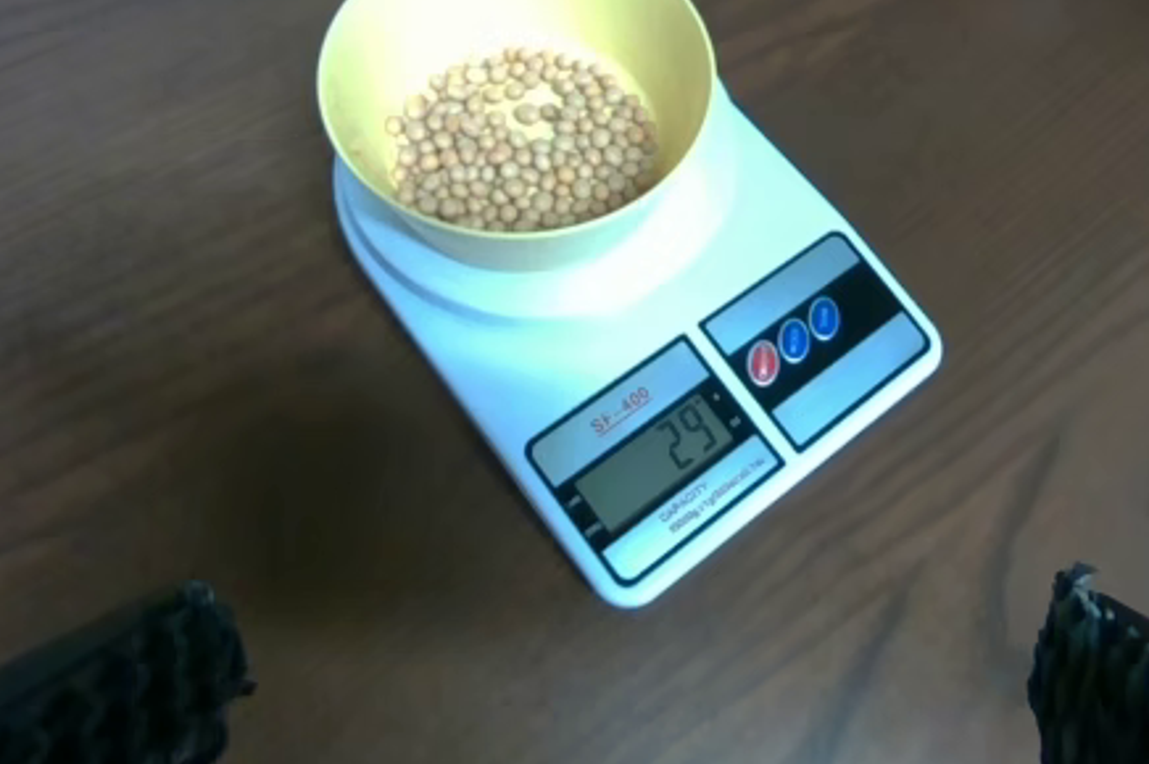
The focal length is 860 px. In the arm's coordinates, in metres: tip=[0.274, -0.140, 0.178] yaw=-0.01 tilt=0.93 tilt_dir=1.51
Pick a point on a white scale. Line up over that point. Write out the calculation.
White scale: at (665, 372)
Spot straight below the gripper: (596, 722)
Gap right in the image ~ 0.018 m
Gap up in the image ~ 0.106 m
Image right, in the arm's axes = (cos(yaw), sin(yaw)) = (cos(-0.01), sin(-0.01)) = (1.000, -0.010)
Image up, in the arm's axes = (-sin(yaw), cos(yaw)) = (0.010, 1.000)
Move = gap right * image right + gap up * image up = 0.018 * (1.000, -0.010) + 0.106 * (0.010, 1.000) = (0.019, 0.106) m
New position = tip + move = (0.274, -0.140) + (0.019, 0.106) = (0.293, -0.034) m
Distance to move = sqrt(0.019**2 + 0.106**2) = 0.108 m
Lined up before moving (within 0.02 m)? 0.108 >= 0.02, so no
